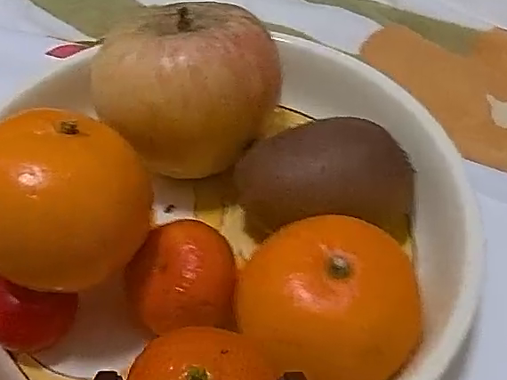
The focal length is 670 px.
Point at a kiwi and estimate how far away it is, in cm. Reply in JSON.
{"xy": [326, 184], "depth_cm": 22.4}
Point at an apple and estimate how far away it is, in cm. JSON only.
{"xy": [186, 89], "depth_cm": 22.8}
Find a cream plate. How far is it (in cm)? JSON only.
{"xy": [462, 218], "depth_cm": 21.7}
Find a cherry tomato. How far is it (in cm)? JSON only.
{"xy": [26, 313], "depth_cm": 21.2}
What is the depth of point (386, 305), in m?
0.184
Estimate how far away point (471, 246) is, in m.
0.208
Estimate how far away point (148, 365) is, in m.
0.134
